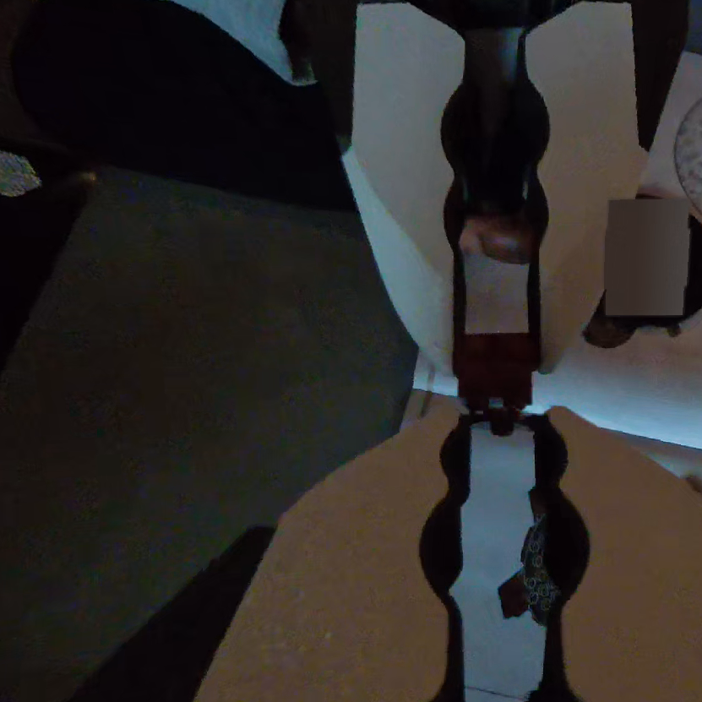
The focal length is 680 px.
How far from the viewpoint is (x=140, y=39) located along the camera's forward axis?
323 millimetres

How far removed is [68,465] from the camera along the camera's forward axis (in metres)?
0.263

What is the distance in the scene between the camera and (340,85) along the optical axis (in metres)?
0.175

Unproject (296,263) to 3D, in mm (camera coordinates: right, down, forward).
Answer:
(-17, -31, 290)

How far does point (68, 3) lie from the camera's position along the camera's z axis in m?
0.337

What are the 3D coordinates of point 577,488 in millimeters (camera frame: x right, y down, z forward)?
(34, 20, 95)

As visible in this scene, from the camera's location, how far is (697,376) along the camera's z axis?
237mm

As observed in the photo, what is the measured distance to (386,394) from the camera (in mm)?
259

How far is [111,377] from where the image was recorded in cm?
27.7

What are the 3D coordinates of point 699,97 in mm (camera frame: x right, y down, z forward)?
(160, -114, 304)

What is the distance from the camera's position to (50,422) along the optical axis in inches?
10.68

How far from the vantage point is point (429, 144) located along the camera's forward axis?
164 mm
